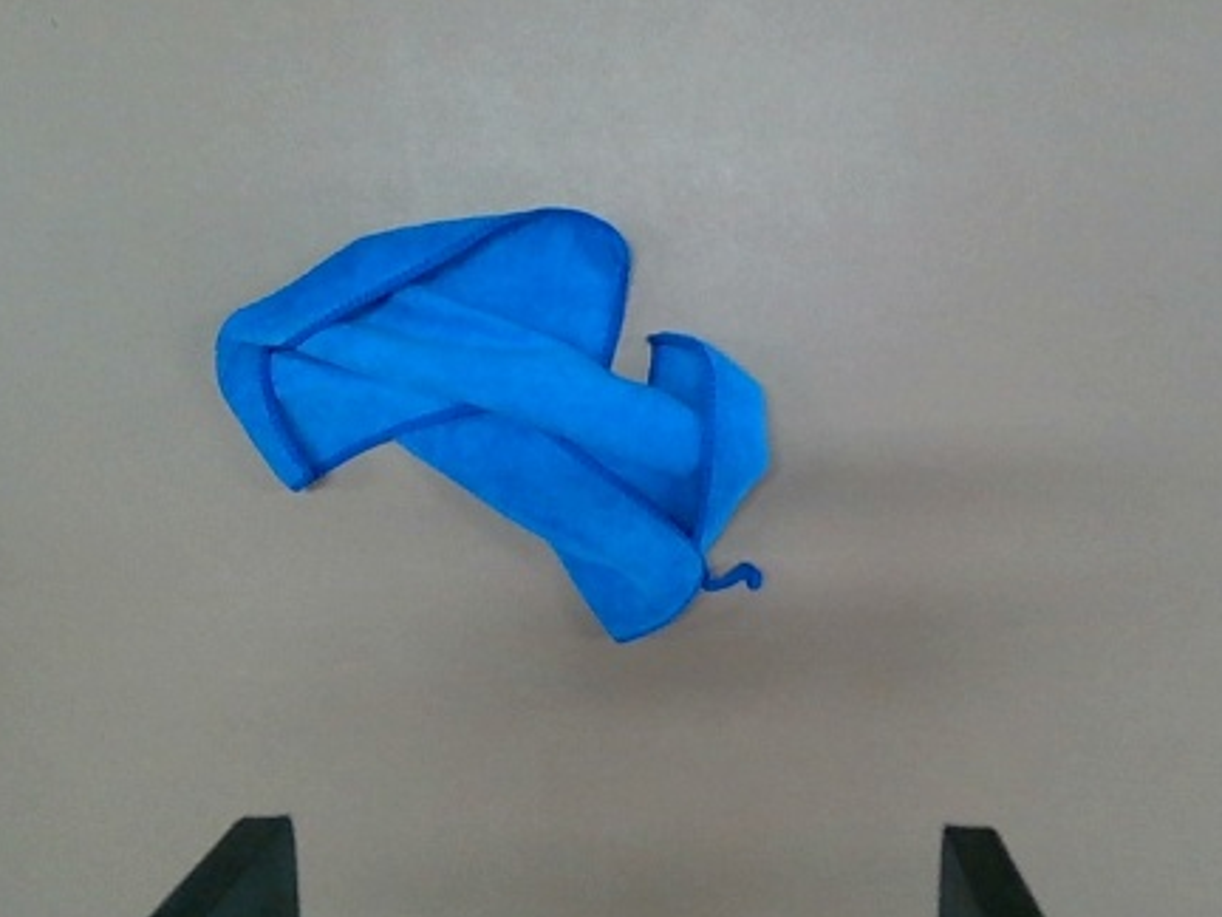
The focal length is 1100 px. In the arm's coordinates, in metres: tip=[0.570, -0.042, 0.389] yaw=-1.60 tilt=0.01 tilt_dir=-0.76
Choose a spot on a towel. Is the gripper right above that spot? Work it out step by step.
Towel: at (456, 338)
Spot straight below the gripper: (667, 484)
Gap right in the picture: about -0.101 m
Gap up in the picture: about 0.073 m
Picture right, in the arm's axes = (cos(yaw), sin(yaw)) = (cos(-1.60), sin(-1.60)) = (-0.029, -1.000)
Picture up, in the arm's axes = (-sin(yaw), cos(yaw)) = (1.000, -0.029)
Move = gap right * picture right + gap up * picture up = -0.101 * (-0.029, -1.000) + 0.073 * (1.000, -0.029) = (0.076, 0.099) m
New position = tip + move = (0.570, -0.042) + (0.076, 0.099) = (0.646, 0.057) m
Distance to move = sqrt(0.076^2 + 0.099^2) = 0.125 m
Lined up (within 0.02 m)? 0.125 >= 0.02, so no
